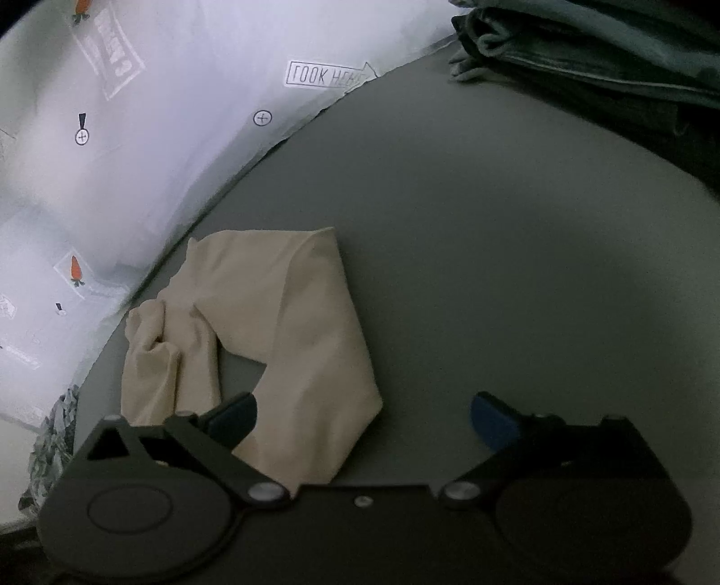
Question: distance camera the spot at pixel column 225, row 333
No need to be exact.
Answer: Roughly 11in.

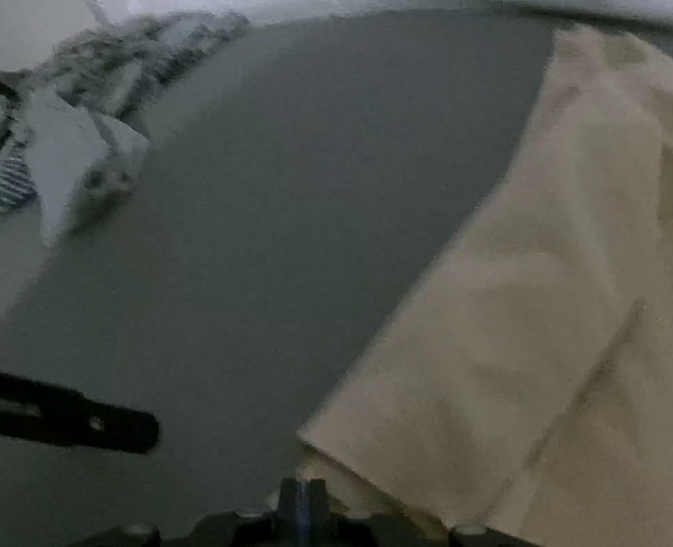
Question: distance camera the spot at pixel column 648, row 368
No need to be exact.
Answer: Roughly 8in.

